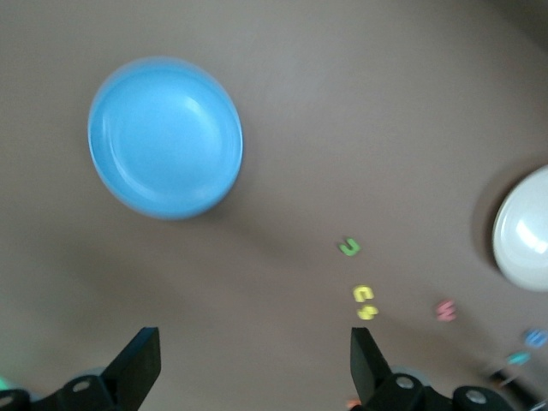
From this photo, how wide is the blue plate?
approx. 19.8 cm
How far into the scene is the blue plate, counting from the camera?
approx. 44.9 cm
